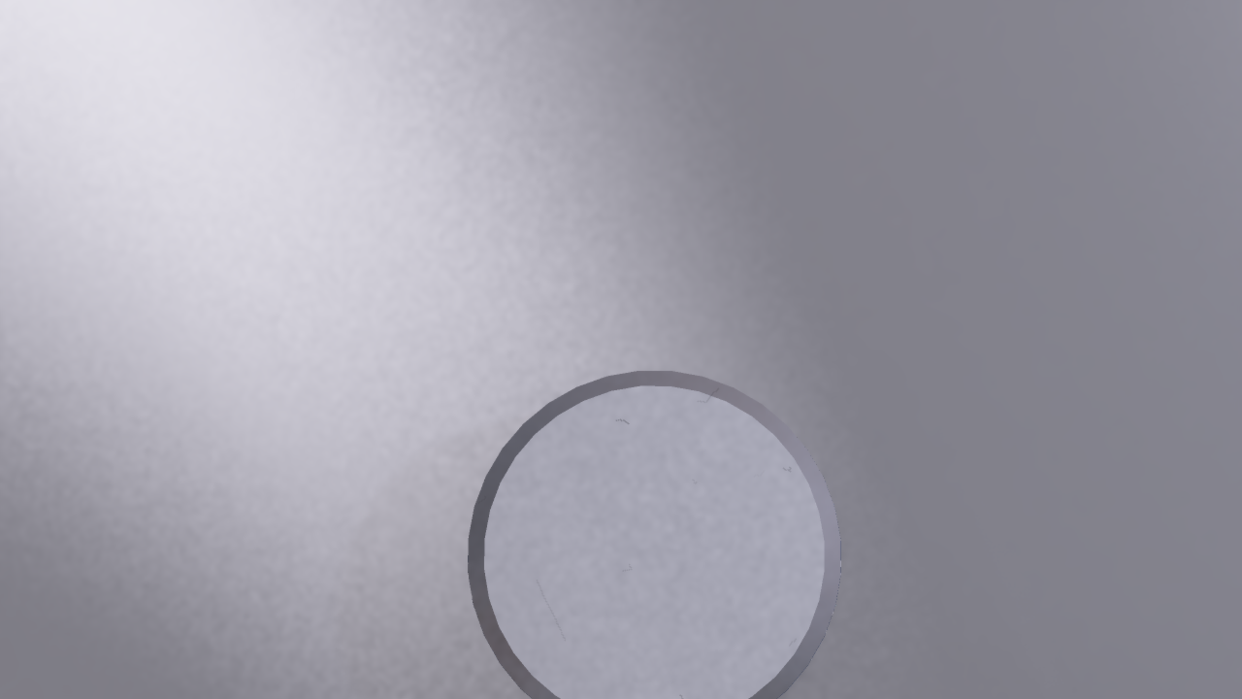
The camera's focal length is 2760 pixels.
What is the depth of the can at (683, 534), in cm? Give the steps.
Real span ≈ 8.4 cm
Edge pixels: (469, 534), (839, 534)
Span in the image = 839 - 469 = 370 px
Depth = focal length · real span / span in the image = 2760 · 8.4 / 370 = 62.7 cm
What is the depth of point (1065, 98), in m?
0.671
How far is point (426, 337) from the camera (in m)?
0.666
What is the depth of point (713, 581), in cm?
62.3
